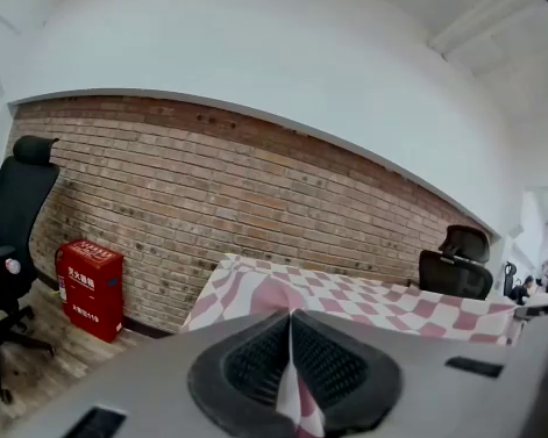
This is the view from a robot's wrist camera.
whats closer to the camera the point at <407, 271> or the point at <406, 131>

the point at <406, 131>

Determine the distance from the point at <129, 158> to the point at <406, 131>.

165.1 cm

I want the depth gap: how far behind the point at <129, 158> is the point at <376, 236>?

19.9 cm

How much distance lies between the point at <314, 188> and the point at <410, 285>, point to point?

106.1 cm

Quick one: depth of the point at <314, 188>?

96.3 cm

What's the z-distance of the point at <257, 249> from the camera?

95.8 cm

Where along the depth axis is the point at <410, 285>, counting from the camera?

107.1 cm

